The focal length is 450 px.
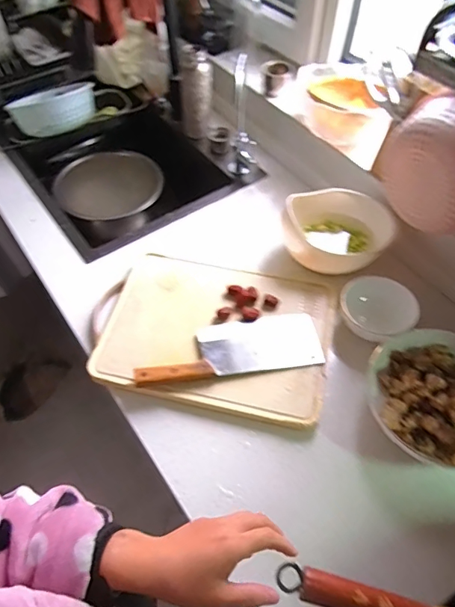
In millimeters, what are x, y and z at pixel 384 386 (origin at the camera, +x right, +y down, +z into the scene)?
(238, 128, 697)

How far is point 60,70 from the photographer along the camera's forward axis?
1.235 metres

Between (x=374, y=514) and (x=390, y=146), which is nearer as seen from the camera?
(x=374, y=514)

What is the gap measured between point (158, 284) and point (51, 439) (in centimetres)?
100.2

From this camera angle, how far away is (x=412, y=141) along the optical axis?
70.5 centimetres

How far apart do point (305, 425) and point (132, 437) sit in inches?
41.43

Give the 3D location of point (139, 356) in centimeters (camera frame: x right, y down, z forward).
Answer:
(-14.4, 8.7, 72.9)

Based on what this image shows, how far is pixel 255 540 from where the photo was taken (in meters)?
0.383

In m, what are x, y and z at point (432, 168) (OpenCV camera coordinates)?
(0.296, -0.194, 0.689)

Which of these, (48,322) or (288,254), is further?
(48,322)

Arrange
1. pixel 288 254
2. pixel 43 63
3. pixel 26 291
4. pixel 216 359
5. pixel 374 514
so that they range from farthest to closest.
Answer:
pixel 26 291 → pixel 43 63 → pixel 288 254 → pixel 216 359 → pixel 374 514

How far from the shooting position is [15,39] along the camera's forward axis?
4.388 feet

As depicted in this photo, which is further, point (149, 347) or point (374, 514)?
point (149, 347)

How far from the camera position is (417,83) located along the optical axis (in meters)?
0.751

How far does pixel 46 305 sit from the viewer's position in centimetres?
163.3

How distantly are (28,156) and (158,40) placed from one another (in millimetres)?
415

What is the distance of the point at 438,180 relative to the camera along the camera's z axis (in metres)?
0.686

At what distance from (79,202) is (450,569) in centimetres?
120.2

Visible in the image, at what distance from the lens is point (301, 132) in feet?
3.285

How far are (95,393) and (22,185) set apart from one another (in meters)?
0.800

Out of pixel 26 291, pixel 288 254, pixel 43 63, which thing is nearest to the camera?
pixel 288 254

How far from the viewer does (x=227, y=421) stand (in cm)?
68.3

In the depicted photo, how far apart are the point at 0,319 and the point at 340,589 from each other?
4.922 ft
